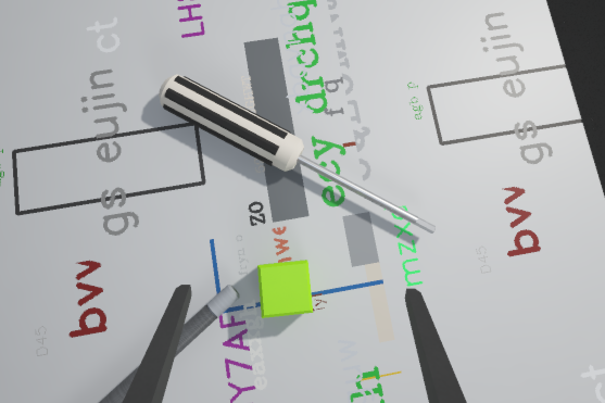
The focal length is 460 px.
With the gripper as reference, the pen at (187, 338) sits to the left.
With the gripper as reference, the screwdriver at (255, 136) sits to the left.
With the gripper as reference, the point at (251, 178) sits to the left.
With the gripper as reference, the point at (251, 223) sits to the left.
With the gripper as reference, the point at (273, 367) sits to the left.
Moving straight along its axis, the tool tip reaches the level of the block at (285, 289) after 69 millimetres.
